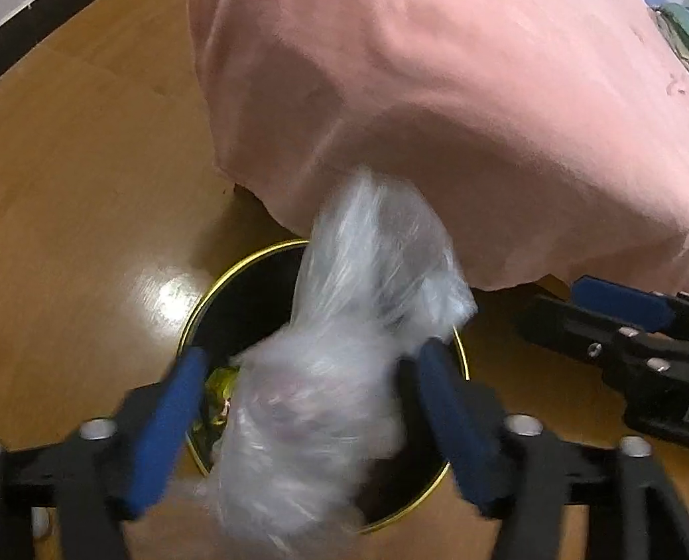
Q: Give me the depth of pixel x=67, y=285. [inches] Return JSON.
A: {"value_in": 18.2}
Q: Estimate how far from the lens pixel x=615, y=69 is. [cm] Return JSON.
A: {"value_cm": 38.2}
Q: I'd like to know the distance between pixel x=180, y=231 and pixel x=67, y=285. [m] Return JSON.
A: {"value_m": 0.184}
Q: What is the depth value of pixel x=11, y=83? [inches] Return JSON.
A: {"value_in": 20.3}
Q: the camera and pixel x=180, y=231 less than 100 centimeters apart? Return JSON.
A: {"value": true}
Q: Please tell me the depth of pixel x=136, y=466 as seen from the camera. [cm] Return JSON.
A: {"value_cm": 6.7}
